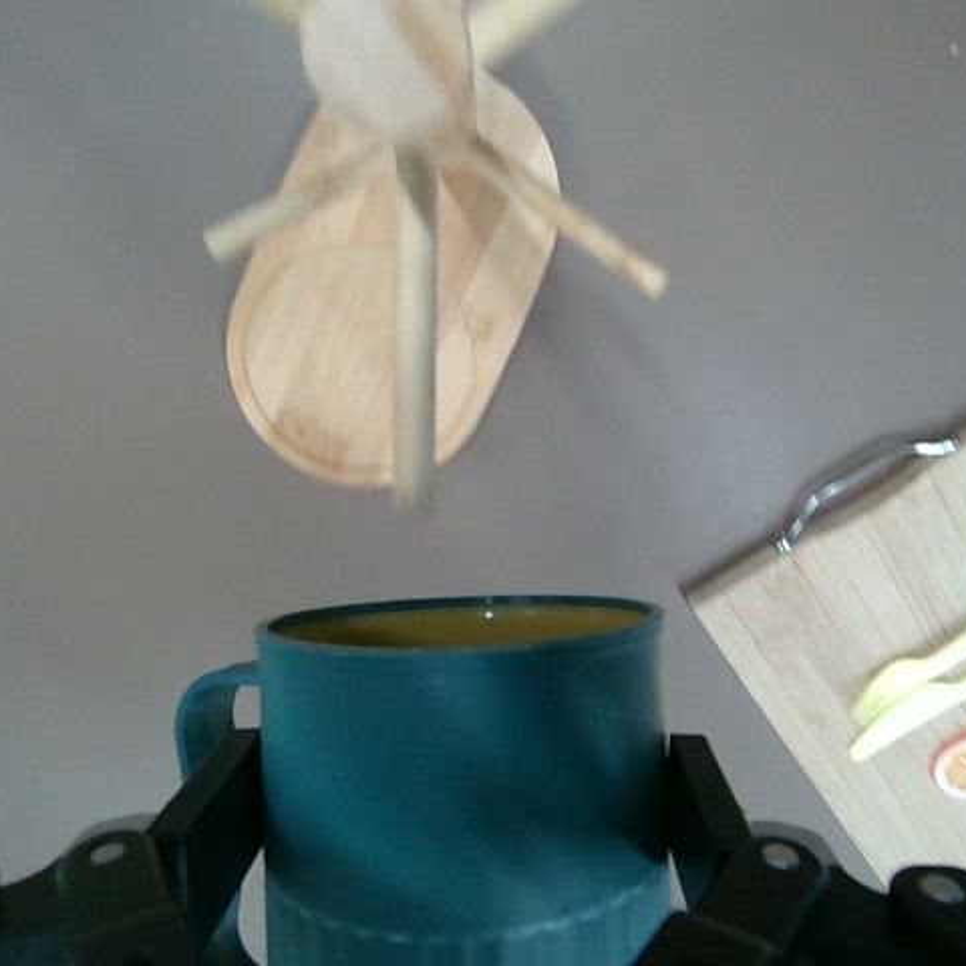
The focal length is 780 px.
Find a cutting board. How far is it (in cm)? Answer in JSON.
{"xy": [886, 574], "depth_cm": 46.2}
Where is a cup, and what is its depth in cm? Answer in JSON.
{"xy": [465, 745], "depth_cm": 11.7}
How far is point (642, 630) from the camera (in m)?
0.133
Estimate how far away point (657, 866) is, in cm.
13.7
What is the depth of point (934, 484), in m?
0.441
